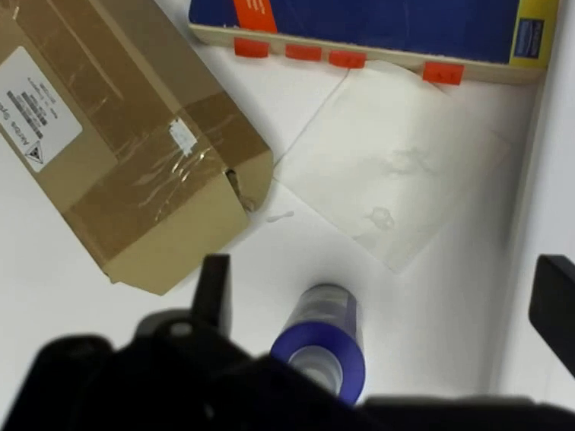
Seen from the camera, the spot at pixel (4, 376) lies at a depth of 45.3 centimetres.
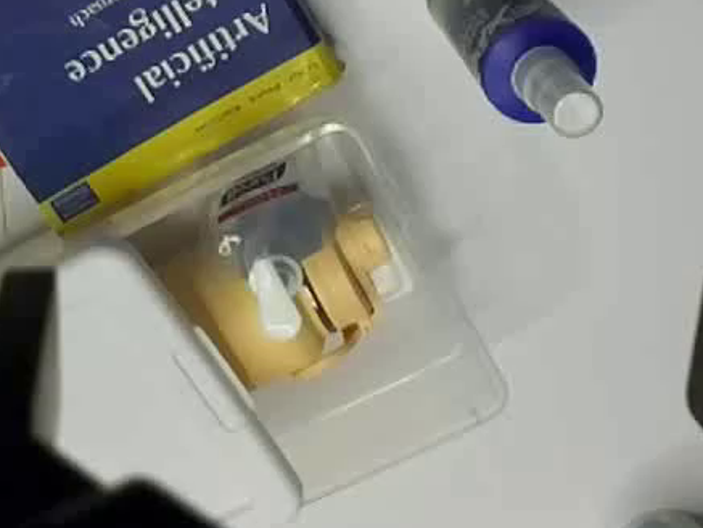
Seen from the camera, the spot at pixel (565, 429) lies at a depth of 82.9 centimetres.
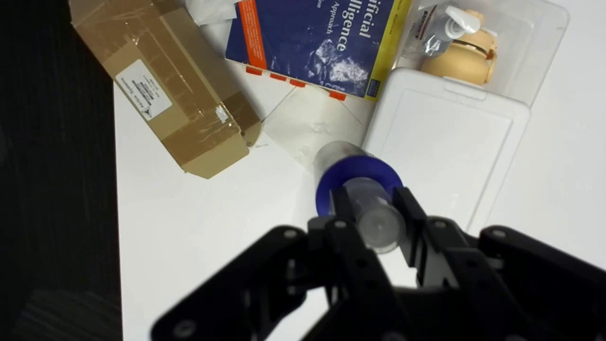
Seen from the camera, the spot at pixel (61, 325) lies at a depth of 158.3 centimetres.
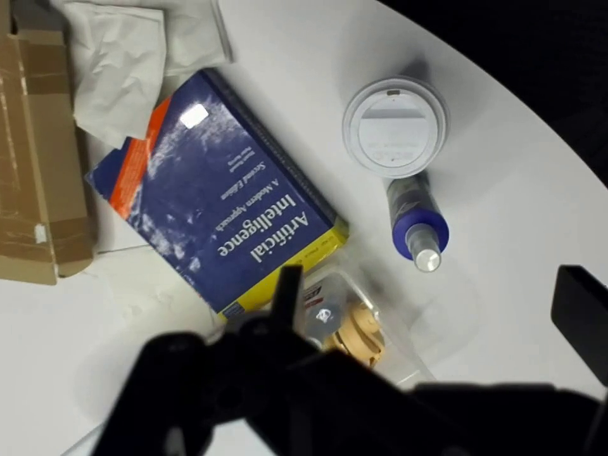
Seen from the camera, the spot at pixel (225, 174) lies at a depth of 51.4 centimetres.
